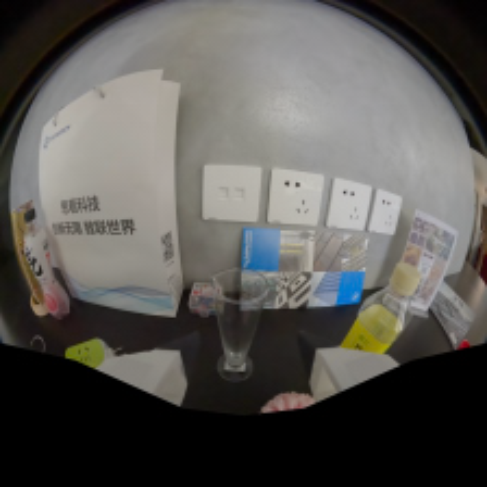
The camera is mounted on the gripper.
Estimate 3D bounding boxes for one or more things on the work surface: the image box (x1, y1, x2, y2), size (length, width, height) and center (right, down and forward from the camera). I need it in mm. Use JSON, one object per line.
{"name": "clear glass vase", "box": [213, 267, 270, 383], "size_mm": [44, 36, 141], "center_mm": [-6, 98, 178]}

